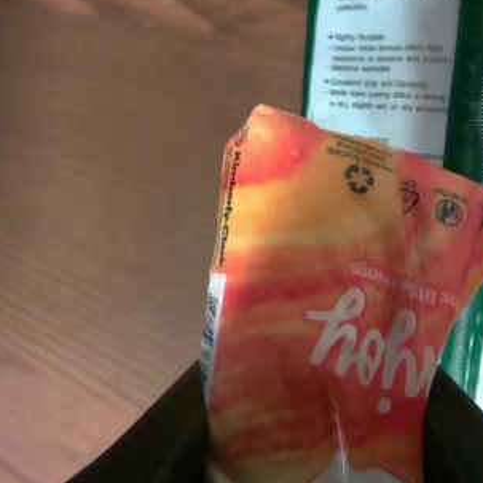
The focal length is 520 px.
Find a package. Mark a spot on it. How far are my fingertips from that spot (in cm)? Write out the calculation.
Where the fingertips would meet: pixel (301, 383), depth ≈ 9.5 cm
Package: pixel (364, 236), depth ≈ 7.3 cm
Forward = object depth − fingertip depth = 7.3 − 9.5 = -2.2 cm
Right of the fingertips ≈ 0.9 cm
Down from the fingertips ≈ -2.9 cm
Distance = √(forward² + right² + down²) = √((-2.2)² + 0.9² + (-2.9)²) = 3.7 cm
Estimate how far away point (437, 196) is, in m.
0.077
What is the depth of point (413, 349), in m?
0.074
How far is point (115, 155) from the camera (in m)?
0.232
